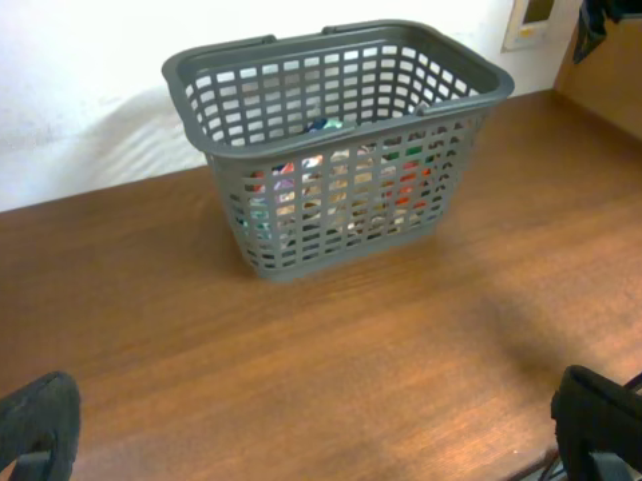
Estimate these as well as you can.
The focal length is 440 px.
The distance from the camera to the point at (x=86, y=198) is 83.6 centimeters.
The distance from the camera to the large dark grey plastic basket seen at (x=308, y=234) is 60.8 centimeters.
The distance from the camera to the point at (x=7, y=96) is 69.7 centimeters.
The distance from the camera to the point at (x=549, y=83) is 114.0 centimeters.
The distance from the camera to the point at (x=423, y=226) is 71.9 centimeters.
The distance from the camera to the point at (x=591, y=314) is 63.4 centimeters.
